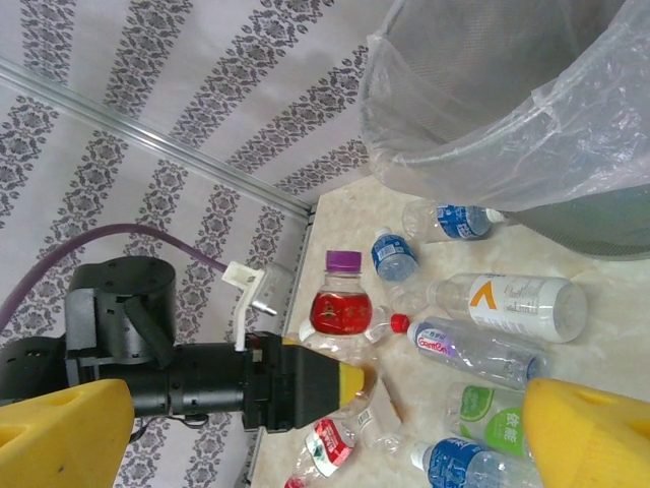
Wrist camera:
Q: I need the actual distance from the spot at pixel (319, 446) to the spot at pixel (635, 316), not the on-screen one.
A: 18.2 inches or so.
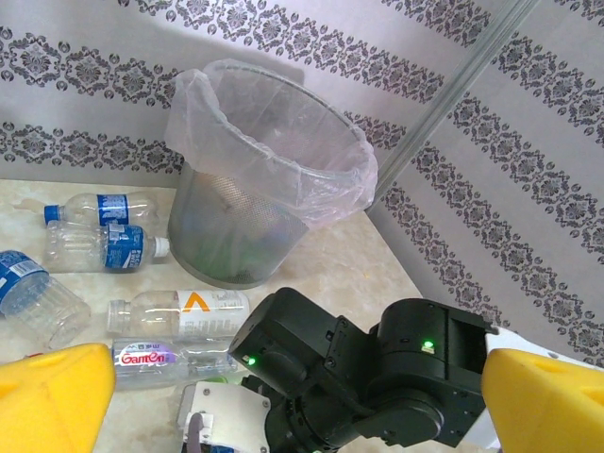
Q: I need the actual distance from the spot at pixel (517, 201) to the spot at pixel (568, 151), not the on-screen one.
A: 4.8 inches or so.
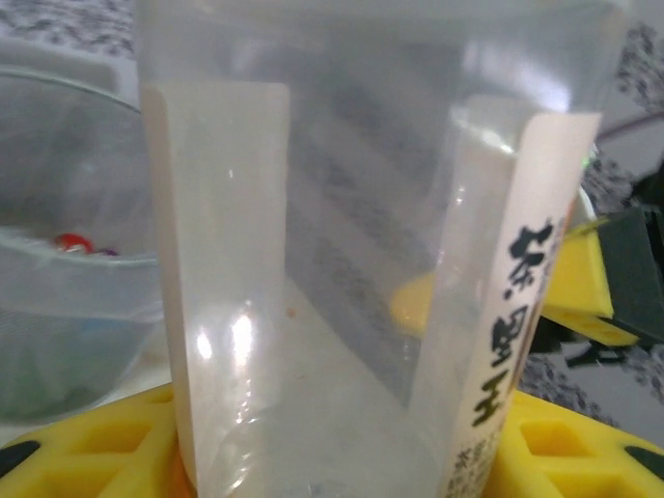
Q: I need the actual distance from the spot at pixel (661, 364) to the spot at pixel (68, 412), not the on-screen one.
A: 27.5 inches or so.
